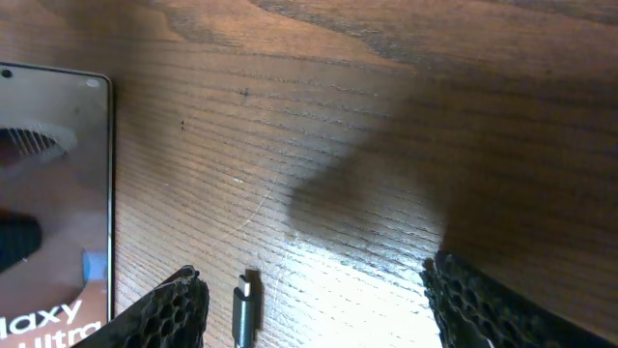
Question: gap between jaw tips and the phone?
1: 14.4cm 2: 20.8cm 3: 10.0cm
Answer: 1

